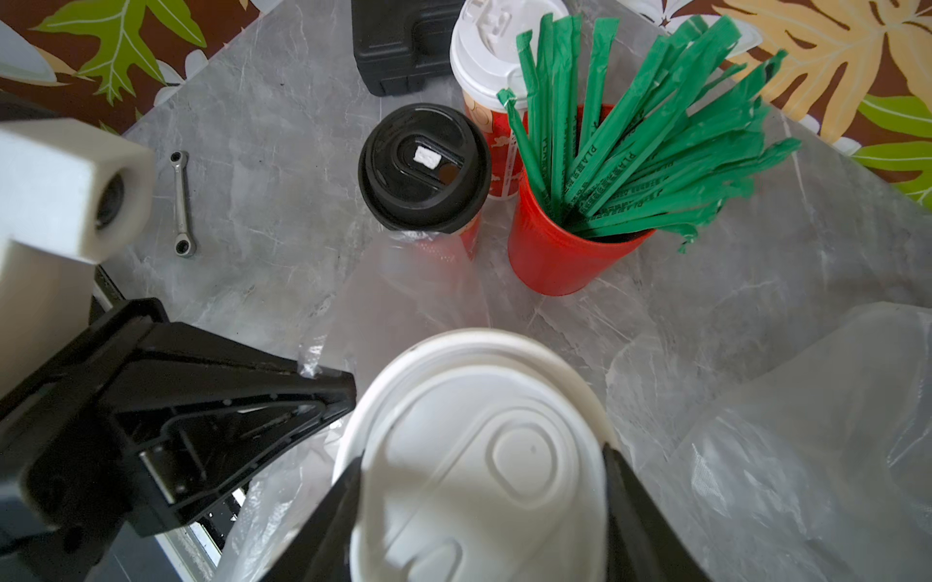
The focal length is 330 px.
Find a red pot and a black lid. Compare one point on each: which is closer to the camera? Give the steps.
Red pot: at (560, 251), depth ≈ 24.7 cm
Black lid: at (424, 166), depth ≈ 20.6 cm
Comparison: 20.6 < 24.7
Closer: black lid
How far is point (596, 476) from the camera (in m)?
0.081
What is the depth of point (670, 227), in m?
0.196
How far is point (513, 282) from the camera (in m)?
0.372
